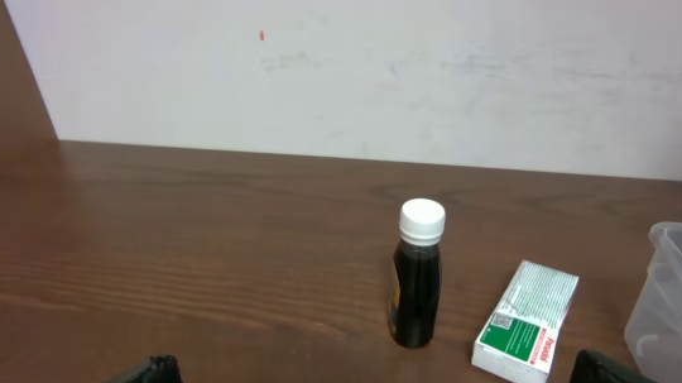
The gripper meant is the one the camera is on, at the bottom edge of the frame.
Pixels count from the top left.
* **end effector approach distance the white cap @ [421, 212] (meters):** 0.173
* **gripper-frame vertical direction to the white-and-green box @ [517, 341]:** down
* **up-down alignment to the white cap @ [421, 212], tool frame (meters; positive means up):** -0.036
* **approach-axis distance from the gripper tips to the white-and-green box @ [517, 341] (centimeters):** 15.2
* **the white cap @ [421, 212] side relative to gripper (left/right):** right
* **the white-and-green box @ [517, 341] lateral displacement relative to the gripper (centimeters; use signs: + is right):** 10.6
